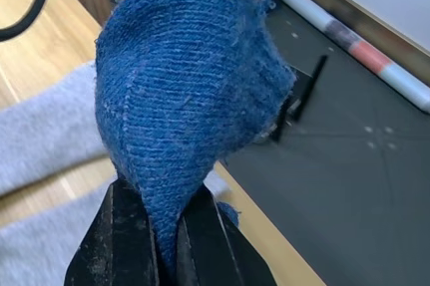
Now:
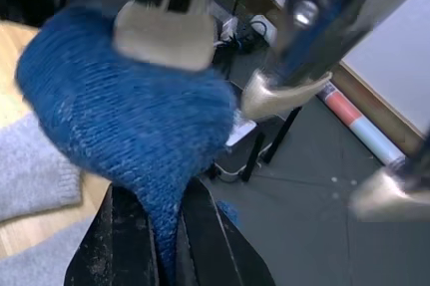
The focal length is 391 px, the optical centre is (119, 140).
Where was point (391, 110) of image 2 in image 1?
[422, 51]
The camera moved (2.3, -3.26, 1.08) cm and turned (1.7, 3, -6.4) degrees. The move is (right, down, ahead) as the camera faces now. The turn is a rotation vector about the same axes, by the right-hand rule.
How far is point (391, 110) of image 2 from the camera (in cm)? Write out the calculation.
Match in image 1: (422, 51)
Lens distortion: too large to triangulate
Estimated depth ≈ 97.0 cm
